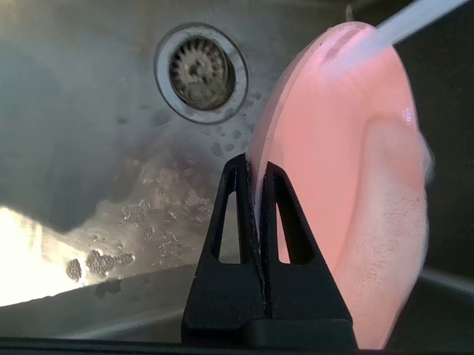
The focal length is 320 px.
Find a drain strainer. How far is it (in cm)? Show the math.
Pixel: (200, 65)
Edge pixels: (201, 24), (201, 123)
Apparent size = 123 − 24 = 99 px
Physical size ≈ 11.8 cm
Distance = focal length × physical size ÷ apparent size = 320 × 11.8 ÷ 99 = 38.1 cm
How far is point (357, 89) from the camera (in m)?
0.18
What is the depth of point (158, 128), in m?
0.36
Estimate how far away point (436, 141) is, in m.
0.38
